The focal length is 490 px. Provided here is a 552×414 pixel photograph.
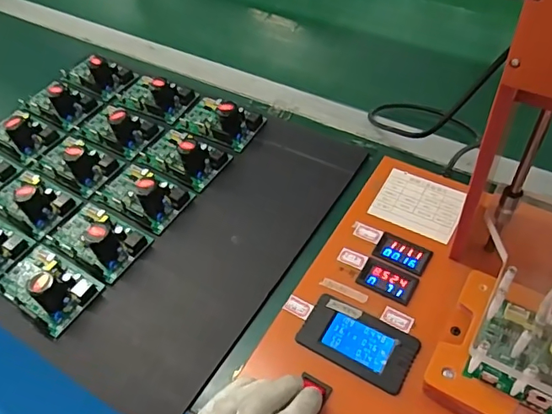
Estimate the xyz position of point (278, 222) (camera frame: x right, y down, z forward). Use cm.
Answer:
(0.3, 1.8, 58.7)

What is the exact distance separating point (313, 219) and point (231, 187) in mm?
123

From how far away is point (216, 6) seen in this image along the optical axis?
1.190 metres

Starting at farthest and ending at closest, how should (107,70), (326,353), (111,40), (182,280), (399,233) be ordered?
(111,40) > (107,70) > (182,280) > (399,233) > (326,353)

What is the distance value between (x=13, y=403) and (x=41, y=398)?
0.359 ft

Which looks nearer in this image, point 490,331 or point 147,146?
point 490,331

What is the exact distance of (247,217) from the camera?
1.980 ft

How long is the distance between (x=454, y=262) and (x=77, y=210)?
0.468 metres

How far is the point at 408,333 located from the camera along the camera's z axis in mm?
395

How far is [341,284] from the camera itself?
0.428 metres

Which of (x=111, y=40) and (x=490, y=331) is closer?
(x=490, y=331)

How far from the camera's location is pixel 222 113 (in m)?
0.666

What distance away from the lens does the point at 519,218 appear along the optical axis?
0.396m

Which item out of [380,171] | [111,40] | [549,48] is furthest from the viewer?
[111,40]

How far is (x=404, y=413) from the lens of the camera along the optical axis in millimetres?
358

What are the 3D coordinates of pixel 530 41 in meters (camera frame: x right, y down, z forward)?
(0.138, -0.089, 0.260)

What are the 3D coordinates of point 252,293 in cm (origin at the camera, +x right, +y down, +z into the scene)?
(-2.5, 9.3, 53.0)

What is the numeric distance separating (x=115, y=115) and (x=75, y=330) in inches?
11.78

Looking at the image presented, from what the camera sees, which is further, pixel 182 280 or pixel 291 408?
pixel 182 280

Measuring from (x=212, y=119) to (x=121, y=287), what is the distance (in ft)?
0.899

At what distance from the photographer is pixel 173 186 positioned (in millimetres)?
629

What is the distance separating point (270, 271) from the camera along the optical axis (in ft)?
1.790

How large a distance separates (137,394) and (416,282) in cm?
28.0
